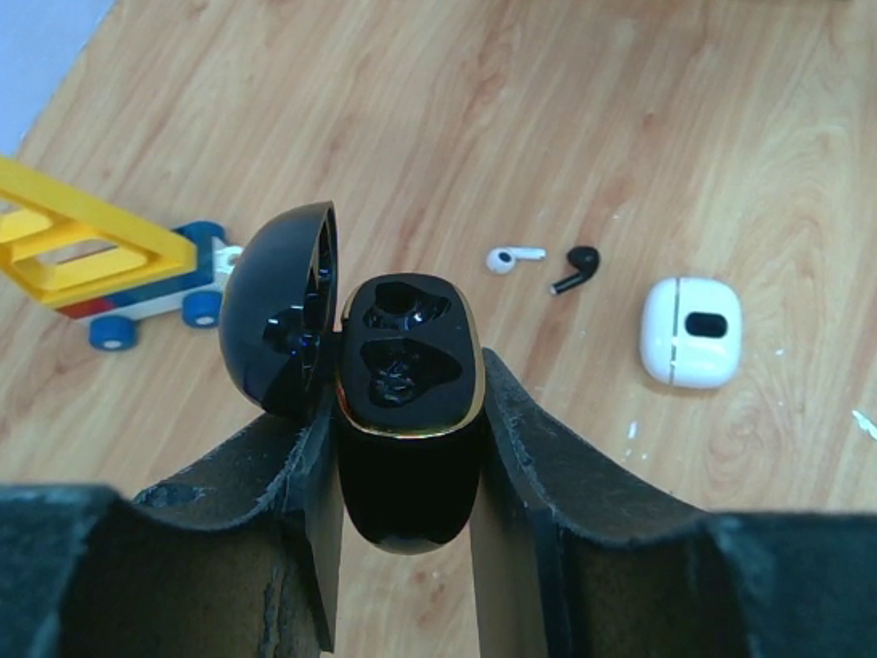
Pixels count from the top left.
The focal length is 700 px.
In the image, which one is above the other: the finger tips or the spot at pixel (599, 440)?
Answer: The finger tips.
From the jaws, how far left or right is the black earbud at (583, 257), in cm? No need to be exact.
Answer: Right: 9 centimeters.
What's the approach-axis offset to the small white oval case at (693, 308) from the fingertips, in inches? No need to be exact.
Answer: About 5 inches.
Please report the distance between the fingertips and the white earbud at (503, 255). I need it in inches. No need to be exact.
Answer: About 10 inches.
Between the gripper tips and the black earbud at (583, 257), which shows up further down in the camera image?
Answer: The gripper tips.
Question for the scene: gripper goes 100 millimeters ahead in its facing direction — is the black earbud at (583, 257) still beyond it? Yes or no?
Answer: Yes.
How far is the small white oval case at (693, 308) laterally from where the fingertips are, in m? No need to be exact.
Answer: Right: 0.13 meters.
